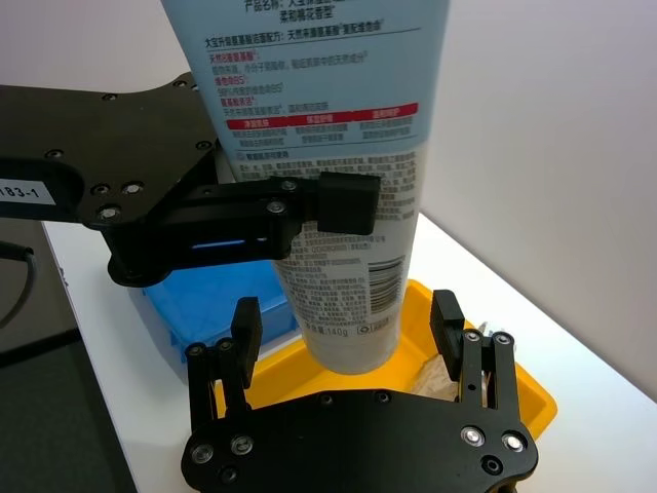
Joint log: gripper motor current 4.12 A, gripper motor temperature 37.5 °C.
<question>I'm trying to figure out if the spot at 86,169 or the spot at 392,280 is closer to the camera. Which? Answer in JSON.</question>
<answer>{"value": "spot at 86,169"}</answer>
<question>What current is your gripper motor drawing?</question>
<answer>4.12 A</answer>
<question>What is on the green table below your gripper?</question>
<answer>The table is white, not green; it holds a blue bin and a yellow bin.</answer>
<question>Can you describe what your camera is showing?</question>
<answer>Black robot grippers are around a pale blue and white container covered in Chinese text, above a white table with a blue bin and a yellow bin.</answer>
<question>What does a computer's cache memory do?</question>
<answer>It keeps frequently used data close to the processor so it can be reached faster.</answer>
<question>Out of the tube at 339,154 and the spot at 335,333, which is closer in? Answer in JSON.</question>
<answer>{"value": "tube at 339,154"}</answer>
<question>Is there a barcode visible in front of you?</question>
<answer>Yes, there is.</answer>
